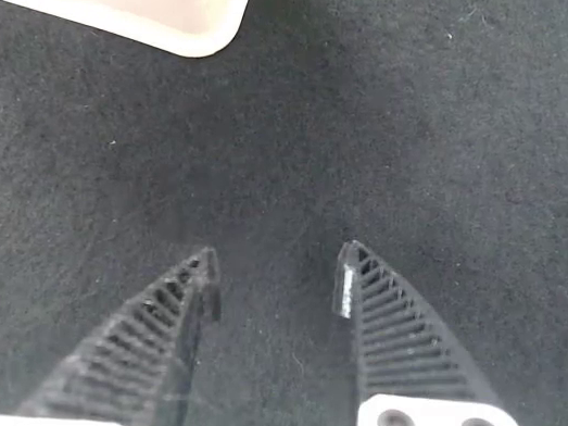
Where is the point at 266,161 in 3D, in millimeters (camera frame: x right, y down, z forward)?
(-7, -20, 189)

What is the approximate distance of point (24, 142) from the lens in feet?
0.599

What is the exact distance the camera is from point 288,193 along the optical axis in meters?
0.188

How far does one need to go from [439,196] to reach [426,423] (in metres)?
0.126

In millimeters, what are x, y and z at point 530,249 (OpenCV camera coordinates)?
(93, 14, 193)

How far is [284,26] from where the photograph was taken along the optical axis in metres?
0.199

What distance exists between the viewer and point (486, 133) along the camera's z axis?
0.199 meters

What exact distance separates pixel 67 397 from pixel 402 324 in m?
0.066

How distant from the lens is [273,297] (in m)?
0.182

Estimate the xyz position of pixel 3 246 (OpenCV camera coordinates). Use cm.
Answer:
(-10.3, 1.2, 17.7)

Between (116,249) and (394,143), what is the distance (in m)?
0.114

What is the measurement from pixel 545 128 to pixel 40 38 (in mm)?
203

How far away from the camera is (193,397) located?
0.176 meters

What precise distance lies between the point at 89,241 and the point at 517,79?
0.179m

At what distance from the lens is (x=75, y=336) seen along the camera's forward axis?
0.571ft

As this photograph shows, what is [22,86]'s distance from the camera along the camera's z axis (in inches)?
7.31

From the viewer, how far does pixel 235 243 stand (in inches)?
7.22

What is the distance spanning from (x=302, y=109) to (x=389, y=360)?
0.391 ft
